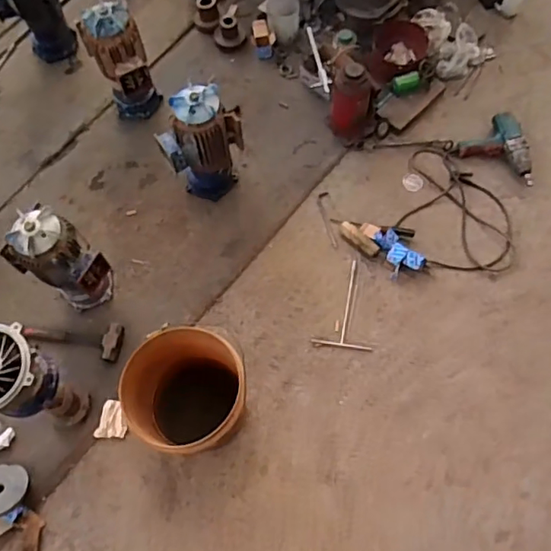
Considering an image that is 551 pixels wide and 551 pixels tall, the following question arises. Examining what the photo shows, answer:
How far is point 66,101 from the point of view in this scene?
207.8cm

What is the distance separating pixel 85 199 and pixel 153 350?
821 mm

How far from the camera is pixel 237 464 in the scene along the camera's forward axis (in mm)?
1555

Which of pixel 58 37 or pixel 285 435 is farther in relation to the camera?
pixel 58 37

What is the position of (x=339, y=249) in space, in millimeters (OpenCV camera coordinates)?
(211, -86, 1822)

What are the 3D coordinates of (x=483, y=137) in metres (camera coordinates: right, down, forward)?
(0.773, -0.510, 2.065)

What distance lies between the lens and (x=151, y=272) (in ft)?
5.896

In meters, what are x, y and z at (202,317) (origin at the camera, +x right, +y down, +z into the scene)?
(-0.236, 0.137, 1.732)

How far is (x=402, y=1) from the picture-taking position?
86.30 inches

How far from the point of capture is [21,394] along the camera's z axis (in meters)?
1.149

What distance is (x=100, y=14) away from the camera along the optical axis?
67.39 inches

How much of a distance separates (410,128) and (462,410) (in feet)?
3.413

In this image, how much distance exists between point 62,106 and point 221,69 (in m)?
0.627

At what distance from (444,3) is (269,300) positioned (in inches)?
58.22

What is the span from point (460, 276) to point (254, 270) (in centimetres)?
67.7

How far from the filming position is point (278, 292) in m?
1.748

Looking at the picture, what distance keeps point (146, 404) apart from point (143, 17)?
155.4cm

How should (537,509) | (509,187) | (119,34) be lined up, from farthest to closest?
(509,187) > (119,34) > (537,509)

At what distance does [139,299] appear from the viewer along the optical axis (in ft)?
5.664

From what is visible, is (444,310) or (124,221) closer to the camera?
(444,310)

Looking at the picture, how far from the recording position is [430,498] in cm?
149.2

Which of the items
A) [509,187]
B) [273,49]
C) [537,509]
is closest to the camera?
[537,509]

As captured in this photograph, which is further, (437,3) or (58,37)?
(437,3)
